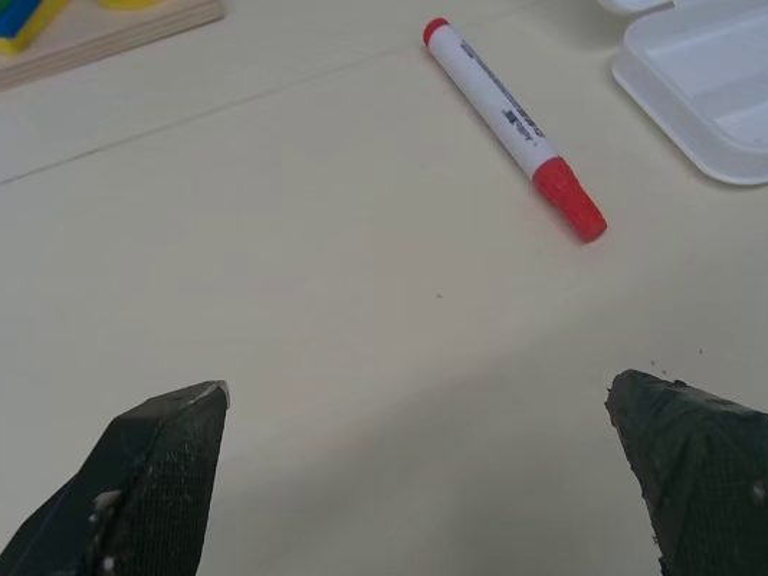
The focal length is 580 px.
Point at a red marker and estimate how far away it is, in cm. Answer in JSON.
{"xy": [517, 128], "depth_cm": 21.5}
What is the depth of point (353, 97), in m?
0.241
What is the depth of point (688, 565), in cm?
7.8
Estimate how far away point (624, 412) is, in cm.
9.6
